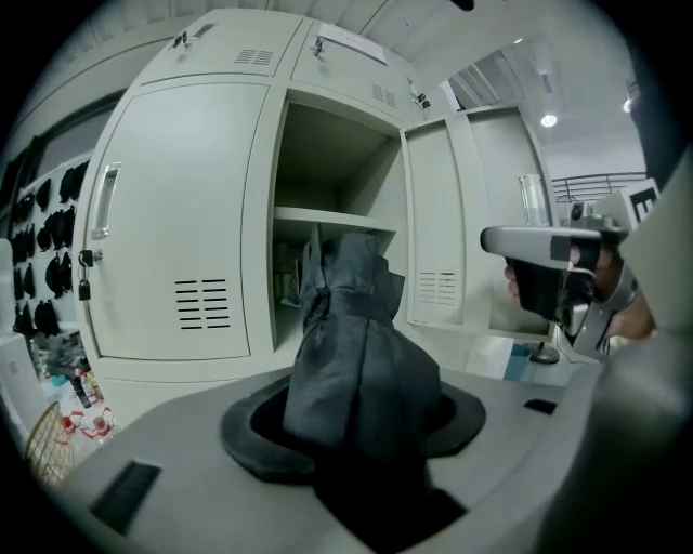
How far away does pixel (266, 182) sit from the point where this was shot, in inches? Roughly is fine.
Approximately 7 inches
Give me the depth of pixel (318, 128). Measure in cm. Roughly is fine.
Approximately 28 centimeters
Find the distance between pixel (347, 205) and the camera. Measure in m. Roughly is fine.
Approximately 0.55 meters
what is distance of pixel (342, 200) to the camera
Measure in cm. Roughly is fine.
Approximately 58 centimeters
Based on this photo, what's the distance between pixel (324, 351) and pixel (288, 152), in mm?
Approximately 501 millimeters
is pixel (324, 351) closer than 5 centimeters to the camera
No
